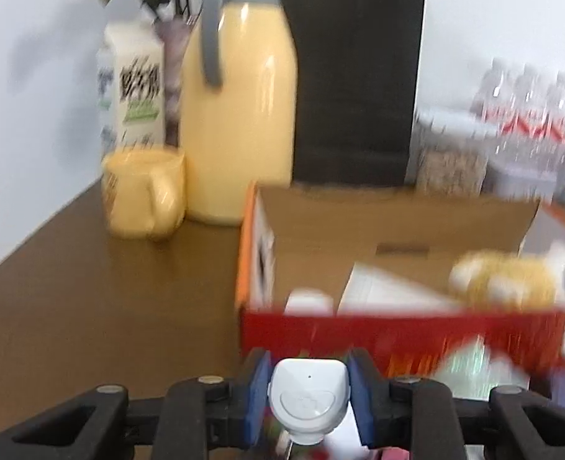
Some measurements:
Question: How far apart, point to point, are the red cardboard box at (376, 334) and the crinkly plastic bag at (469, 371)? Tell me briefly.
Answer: Straight line: 5.8 centimetres.

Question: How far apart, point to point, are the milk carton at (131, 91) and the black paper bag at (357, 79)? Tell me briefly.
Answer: Straight line: 30.8 centimetres.

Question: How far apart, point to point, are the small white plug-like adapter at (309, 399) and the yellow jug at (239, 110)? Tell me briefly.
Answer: Straight line: 41.7 centimetres.

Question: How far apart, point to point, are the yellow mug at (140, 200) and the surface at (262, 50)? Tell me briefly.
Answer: Straight line: 21.0 centimetres.

